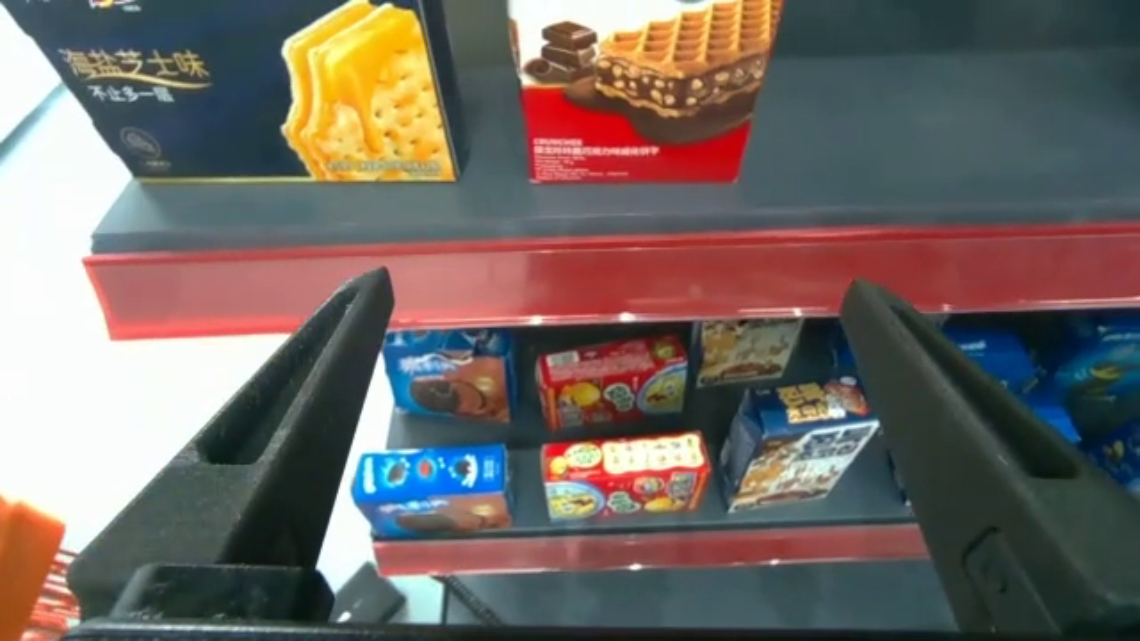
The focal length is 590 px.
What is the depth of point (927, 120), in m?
0.300
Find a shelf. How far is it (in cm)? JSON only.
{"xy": [927, 134], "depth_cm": 29.2}
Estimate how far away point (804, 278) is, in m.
0.265
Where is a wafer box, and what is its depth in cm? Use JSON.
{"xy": [642, 89], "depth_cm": 23.0}
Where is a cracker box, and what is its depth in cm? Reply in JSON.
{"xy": [268, 89], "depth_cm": 23.7}
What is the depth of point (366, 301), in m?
0.111
